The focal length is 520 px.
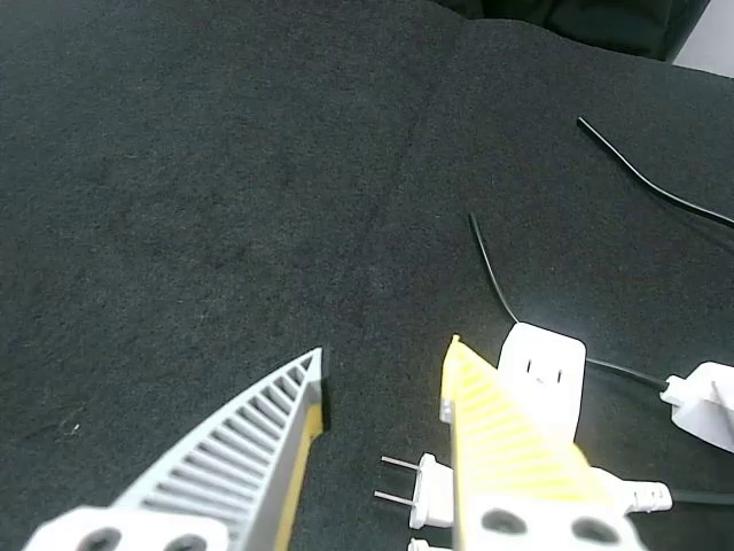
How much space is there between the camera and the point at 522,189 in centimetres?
28.4

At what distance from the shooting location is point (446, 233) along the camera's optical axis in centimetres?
26.2

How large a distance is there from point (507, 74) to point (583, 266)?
158 millimetres

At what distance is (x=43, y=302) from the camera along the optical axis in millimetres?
224

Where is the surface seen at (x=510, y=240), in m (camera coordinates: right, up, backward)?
(0.078, 0.015, -0.262)

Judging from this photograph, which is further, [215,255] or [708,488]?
[215,255]

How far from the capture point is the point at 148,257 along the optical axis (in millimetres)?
241

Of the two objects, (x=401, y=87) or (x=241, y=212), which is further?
(x=401, y=87)

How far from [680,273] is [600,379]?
0.264 feet

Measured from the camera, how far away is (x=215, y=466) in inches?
3.45

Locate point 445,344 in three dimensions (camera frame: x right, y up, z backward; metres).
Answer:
(0.039, -0.032, -0.225)

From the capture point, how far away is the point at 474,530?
68 millimetres

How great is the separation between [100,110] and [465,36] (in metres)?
0.246

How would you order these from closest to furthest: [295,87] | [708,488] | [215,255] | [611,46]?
[708,488], [215,255], [295,87], [611,46]

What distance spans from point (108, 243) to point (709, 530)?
0.893ft

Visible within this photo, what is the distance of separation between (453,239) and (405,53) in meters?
0.161

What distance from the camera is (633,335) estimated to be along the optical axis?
0.234 m

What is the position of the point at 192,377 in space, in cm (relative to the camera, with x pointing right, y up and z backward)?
(-6.5, -4.3, -20.9)

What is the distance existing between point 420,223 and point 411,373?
0.083 m

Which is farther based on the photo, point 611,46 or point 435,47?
point 611,46

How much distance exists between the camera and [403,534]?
0.181 metres

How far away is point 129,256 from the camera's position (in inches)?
9.49

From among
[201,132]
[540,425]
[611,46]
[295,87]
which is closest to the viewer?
[540,425]
